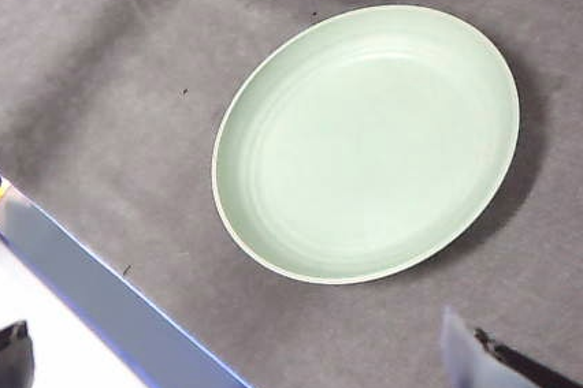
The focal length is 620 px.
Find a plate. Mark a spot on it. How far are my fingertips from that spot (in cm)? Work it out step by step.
Where the fingertips would meet: pixel (242, 337), depth ≈ 13.4 cm
Plate: pixel (364, 144), depth ≈ 40.7 cm
Forward = object depth − fingertip depth = 40.7 − 13.4 = 27.3 cm
Right of the fingertips ≈ 8.0 cm
Down from the fingertips ≈ -7.5 cm
Distance = √(forward² + right² + down²) = √(27.3² + 8.0² + (-7.5)²) = 29.4 cm
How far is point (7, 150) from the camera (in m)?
0.589
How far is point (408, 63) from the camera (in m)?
0.408
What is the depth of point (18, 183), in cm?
56.2
